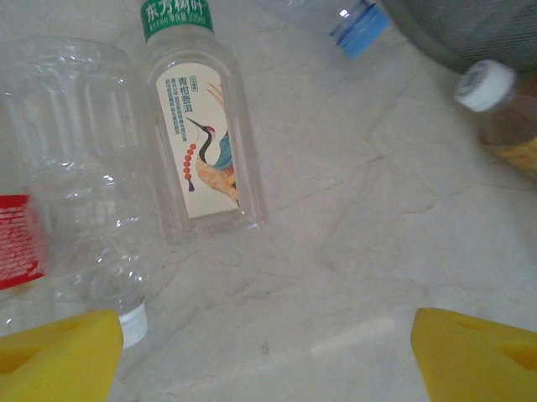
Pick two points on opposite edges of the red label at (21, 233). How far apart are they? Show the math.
True size: about 4.4 cm
Opposite edges: (21, 195), (21, 283)
Size in pixels = 283 - 195 = 88 px
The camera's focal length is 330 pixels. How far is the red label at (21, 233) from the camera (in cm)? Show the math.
Distance from the camera = focal length * true size / size in pixels = 330 * 4.4 / 88 = 16.5 cm
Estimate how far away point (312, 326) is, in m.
0.232
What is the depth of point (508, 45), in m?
0.209
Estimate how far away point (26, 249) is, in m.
0.164
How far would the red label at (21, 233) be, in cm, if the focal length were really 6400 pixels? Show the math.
Distance from the camera = focal length * true size / size in pixels = 6400 * 4.4 / 88 = 320.0 cm
